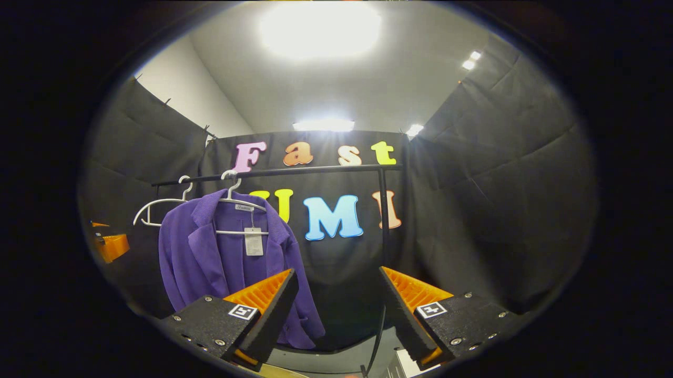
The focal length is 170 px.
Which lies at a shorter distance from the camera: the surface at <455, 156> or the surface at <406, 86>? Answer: The surface at <455, 156>
